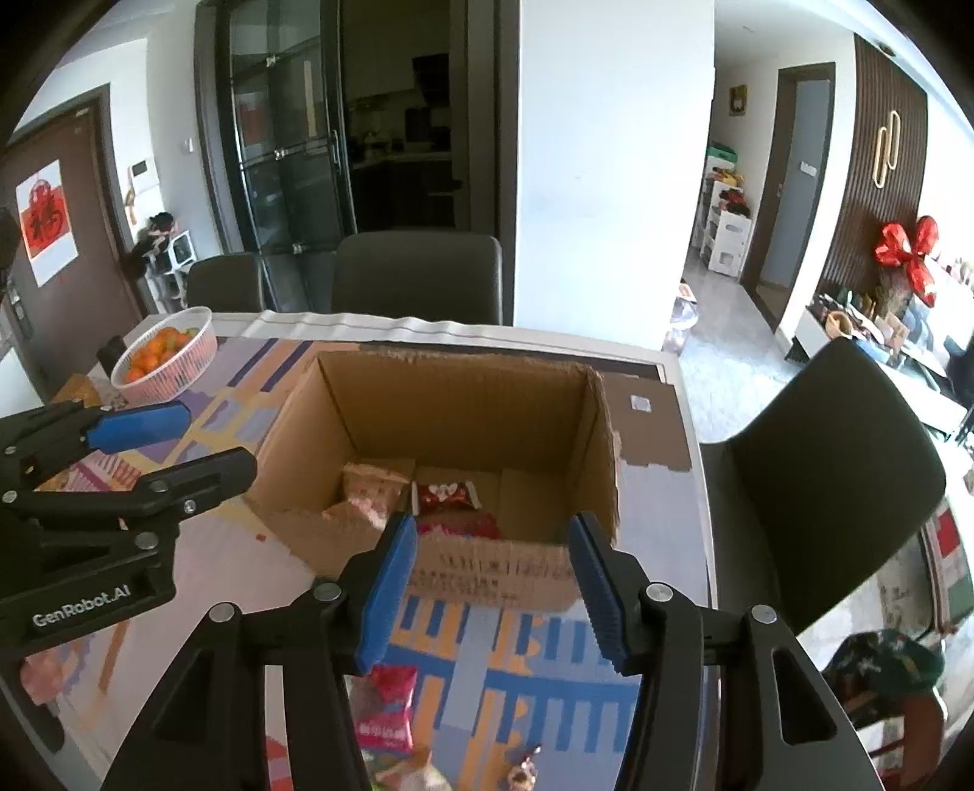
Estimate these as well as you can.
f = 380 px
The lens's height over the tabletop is 12.7 inches.
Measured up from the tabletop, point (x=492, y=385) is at 5.2 inches.
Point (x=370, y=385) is 4.9 inches above the tabletop.
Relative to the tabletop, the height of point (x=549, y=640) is 0.0 inches.
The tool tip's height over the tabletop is 8.1 inches.
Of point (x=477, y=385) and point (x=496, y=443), point (x=496, y=443) is lower.
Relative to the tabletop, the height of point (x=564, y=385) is 5.4 inches.
